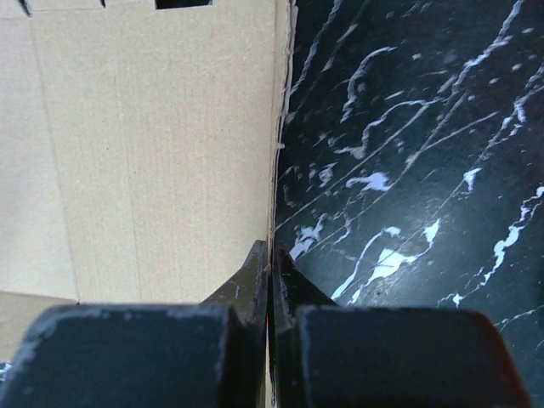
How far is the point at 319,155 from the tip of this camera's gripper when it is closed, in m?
0.06

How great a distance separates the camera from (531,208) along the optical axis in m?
0.17

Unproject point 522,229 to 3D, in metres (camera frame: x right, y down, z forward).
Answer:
(0.129, 0.011, 0.172)

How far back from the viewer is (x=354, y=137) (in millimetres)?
169

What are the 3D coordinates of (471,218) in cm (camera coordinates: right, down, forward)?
(10.3, 0.6, 17.4)

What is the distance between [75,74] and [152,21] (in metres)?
0.05

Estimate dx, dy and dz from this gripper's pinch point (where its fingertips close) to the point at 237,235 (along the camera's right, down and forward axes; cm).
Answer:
(-1.9, -0.4, 3.3)

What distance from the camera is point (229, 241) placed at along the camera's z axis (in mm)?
184

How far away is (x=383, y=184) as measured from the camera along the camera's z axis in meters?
0.17

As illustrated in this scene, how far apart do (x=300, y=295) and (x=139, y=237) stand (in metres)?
0.14

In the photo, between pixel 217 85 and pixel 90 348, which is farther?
pixel 217 85

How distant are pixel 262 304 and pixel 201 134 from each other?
11.1 centimetres

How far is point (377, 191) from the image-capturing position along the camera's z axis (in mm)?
176

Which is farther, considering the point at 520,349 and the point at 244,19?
the point at 520,349

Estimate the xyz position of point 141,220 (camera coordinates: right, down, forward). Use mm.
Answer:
(-77, 7, 191)

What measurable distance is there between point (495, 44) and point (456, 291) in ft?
0.42

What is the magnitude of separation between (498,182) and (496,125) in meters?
0.03

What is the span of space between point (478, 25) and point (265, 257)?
14.0 cm

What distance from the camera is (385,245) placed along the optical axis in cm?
18.5

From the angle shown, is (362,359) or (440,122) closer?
(362,359)

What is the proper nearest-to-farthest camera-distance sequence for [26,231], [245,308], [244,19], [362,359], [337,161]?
[362,359] < [245,308] < [244,19] < [337,161] < [26,231]

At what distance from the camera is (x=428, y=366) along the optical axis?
3.0 cm

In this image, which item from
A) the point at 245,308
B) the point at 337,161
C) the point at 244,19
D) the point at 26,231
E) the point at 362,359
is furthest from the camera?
the point at 26,231

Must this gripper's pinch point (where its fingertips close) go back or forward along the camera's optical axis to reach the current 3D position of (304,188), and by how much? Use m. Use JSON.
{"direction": "forward", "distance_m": 0.032}

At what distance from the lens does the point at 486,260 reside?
7.09 inches

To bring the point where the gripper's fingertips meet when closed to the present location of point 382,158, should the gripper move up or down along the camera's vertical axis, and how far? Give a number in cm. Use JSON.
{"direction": "up", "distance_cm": 4.5}

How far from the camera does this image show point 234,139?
0.17 meters
